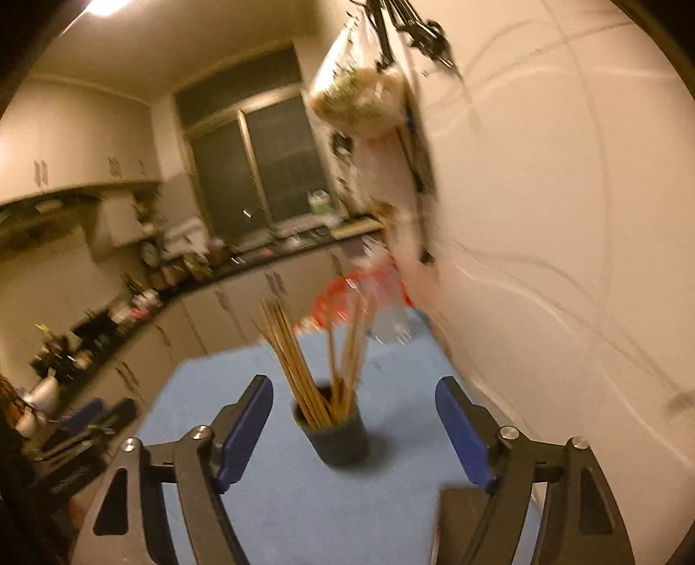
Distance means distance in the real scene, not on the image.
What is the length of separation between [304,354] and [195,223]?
1.949 metres

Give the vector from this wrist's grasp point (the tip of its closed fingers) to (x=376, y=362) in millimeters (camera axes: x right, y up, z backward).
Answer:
(49, -73, -386)

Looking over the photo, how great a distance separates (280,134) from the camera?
179.9cm

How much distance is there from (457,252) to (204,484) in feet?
1.985

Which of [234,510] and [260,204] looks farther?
[260,204]

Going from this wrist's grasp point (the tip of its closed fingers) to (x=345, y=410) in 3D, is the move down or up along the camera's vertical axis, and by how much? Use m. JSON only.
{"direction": "down", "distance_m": 0.089}

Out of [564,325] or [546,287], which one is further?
[546,287]

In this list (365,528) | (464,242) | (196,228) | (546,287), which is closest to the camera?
(365,528)

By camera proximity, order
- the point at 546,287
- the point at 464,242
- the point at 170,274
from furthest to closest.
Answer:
the point at 170,274 → the point at 464,242 → the point at 546,287

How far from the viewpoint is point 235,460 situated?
7.0 centimetres

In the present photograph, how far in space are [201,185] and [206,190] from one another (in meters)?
0.069

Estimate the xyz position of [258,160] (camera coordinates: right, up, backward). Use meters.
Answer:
(-0.761, 1.203, -1.861)

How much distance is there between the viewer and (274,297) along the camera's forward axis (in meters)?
1.648

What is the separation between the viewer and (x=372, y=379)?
47.3cm

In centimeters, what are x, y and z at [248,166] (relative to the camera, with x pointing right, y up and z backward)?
(-84.4, 115.1, -186.3)

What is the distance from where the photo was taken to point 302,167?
193.4 centimetres

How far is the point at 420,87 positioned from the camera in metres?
0.401

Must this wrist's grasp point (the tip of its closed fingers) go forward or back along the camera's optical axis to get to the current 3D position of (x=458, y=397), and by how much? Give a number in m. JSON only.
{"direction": "back", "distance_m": 0.034}

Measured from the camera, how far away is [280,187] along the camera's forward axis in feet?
6.475

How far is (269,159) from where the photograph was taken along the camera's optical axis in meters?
1.872

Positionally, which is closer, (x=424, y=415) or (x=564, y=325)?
(x=564, y=325)

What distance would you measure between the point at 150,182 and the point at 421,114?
2174mm

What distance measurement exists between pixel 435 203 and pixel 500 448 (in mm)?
625

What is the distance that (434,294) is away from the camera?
2.756 feet

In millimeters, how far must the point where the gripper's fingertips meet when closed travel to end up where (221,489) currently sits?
83

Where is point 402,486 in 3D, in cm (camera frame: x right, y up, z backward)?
(6.2, -22.0, -27.0)

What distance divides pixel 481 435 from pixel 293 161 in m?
2.261
